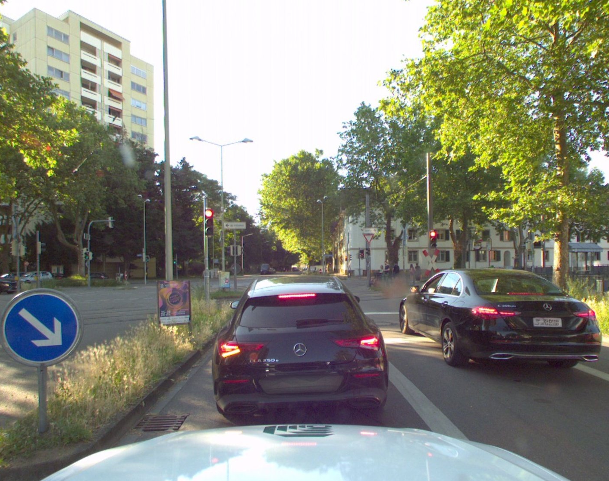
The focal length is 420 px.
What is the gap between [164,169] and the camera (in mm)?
8480

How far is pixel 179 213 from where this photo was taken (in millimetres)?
57681

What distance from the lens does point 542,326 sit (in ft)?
17.5

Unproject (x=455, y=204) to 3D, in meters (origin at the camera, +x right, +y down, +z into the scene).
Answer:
(11.38, -2.64, 32.43)

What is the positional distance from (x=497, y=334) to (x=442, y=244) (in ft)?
185

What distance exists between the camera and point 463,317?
18.7ft

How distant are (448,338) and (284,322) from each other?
3506 millimetres

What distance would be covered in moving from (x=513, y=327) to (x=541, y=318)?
0.37 meters

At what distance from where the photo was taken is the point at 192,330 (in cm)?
855

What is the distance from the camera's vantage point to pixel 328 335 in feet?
11.9

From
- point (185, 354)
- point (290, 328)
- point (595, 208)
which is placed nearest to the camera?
point (290, 328)

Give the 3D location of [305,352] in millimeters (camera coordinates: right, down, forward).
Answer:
(-2, 978, 3629)

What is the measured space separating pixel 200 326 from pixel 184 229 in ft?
175

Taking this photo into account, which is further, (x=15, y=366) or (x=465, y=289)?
(x=15, y=366)

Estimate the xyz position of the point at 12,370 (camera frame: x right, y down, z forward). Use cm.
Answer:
(-474, 209, 651)

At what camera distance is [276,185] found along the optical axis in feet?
216

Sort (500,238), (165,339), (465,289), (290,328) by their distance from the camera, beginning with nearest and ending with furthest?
(290,328), (465,289), (165,339), (500,238)

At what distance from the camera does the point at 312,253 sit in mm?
63522

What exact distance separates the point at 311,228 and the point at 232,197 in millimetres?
15173

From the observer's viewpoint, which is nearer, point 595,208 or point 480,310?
point 480,310

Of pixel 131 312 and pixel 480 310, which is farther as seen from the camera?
pixel 131 312

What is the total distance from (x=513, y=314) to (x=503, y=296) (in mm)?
328

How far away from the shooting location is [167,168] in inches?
337
